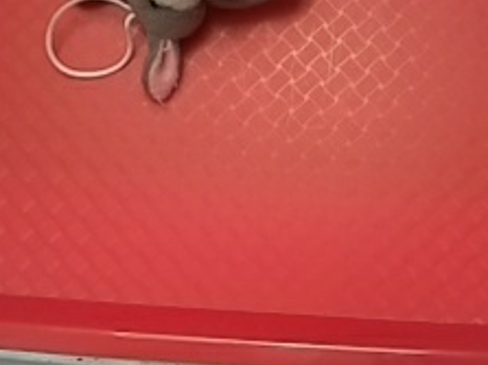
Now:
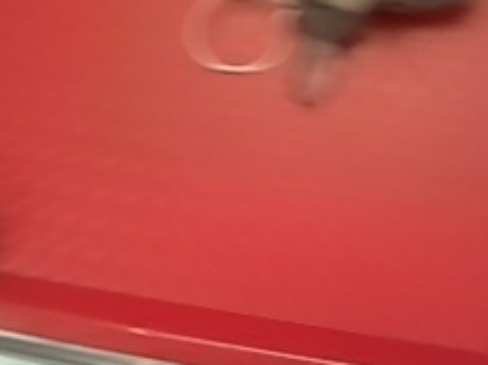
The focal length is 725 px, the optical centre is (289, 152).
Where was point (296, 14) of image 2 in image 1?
[133, 16]
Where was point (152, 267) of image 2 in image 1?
[24, 267]
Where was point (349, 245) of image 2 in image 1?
[208, 230]
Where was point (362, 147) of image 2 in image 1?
[213, 136]
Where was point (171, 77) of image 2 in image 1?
[32, 86]
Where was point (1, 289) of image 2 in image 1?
out of view
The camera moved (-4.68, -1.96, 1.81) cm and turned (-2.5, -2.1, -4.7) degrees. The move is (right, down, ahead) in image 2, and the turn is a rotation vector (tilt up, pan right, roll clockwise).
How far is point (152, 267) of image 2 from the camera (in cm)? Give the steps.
In image 1: (24, 267)
Lens distortion: small
With the camera's turn undone = (24, 267) rotated by (2.5, 2.1, 4.7) degrees = (48, 213)
Shift in x = 48 - 152 = -104 px
Pixels from centre = 48 - 289 = -241 px
Depth = (focal length * move right - pixels from centre * move ahead) / shift = (725 * (-4.68) - (-241) * 1.81) / (-104) = (-3393 - (-436.21)) / (-104) = -2956.79 / (-104) = 28.4 cm
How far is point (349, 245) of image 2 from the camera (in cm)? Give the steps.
In image 1: (208, 230)
Lens distortion: small
With the camera's turn undone = (208, 230) rotated by (2.5, 2.1, 4.7) degrees = (230, 192)
Shift in x = 230 - 349 = -119 px
Pixels from centre = 230 - 289 = -59 px
Depth = (focal length * move right - pixels from centre * move ahead) / shift = (725 * (-4.68) - (-59) * 1.81) / (-119) = (-3393 - (-106.79)) / (-119) = -3286.21 / (-119) = 27.6 cm
